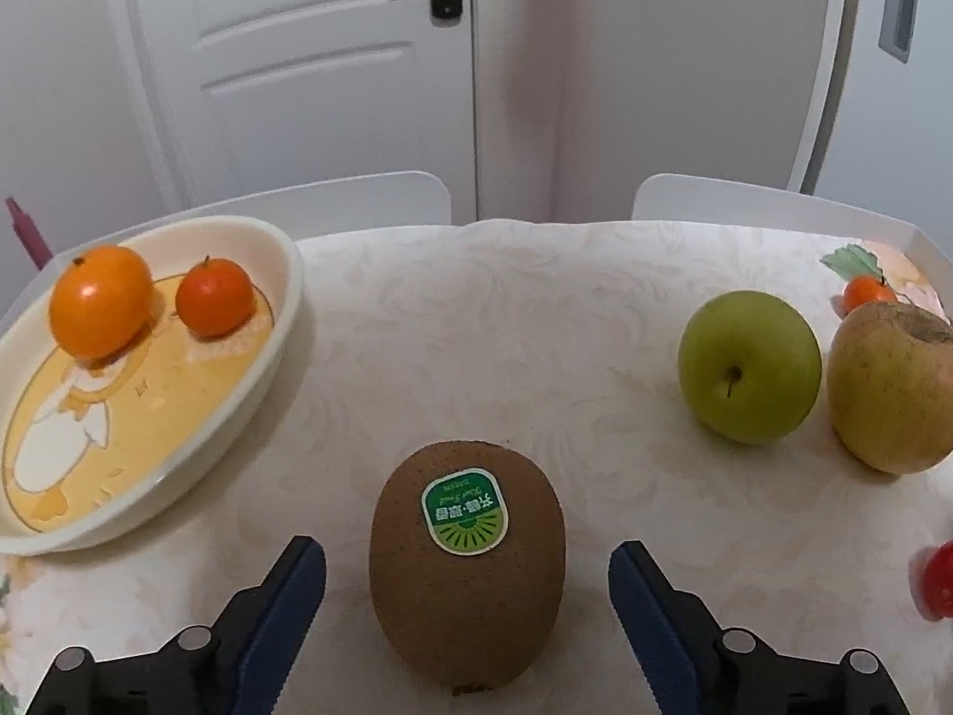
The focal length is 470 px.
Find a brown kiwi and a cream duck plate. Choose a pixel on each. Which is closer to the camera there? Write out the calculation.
Brown kiwi: pixel (467, 567), depth ≈ 9.6 cm
Cream duck plate: pixel (284, 318), depth ≈ 15.2 cm
Compare the depths: 9.6 < 15.2
Answer: brown kiwi
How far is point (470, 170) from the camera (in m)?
1.017
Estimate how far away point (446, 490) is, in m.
0.106
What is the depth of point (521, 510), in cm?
10.5
